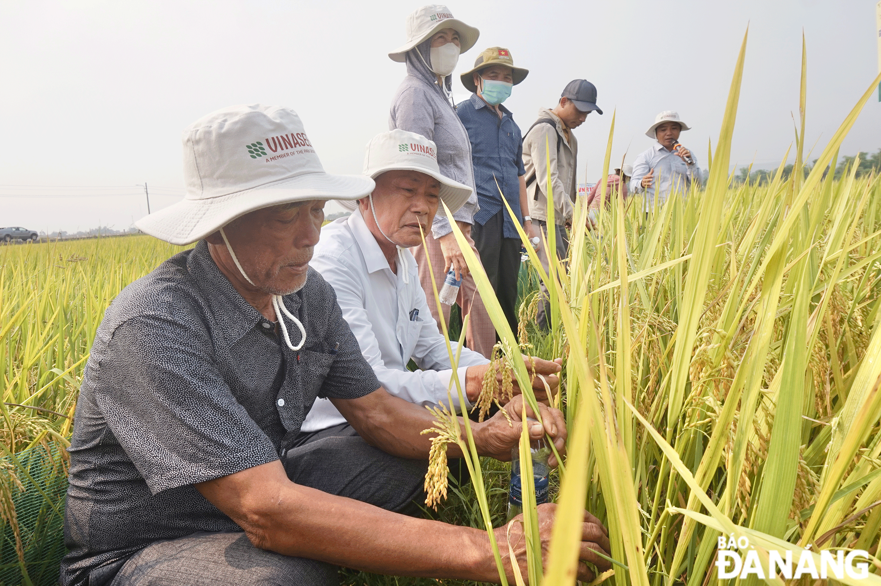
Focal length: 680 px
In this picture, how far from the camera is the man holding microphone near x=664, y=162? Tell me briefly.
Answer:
Somewhere near 4.55 metres.
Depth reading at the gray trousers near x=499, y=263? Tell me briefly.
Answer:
It's 3.25 metres away.
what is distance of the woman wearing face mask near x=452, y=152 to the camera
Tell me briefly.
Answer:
Approximately 2.74 metres.
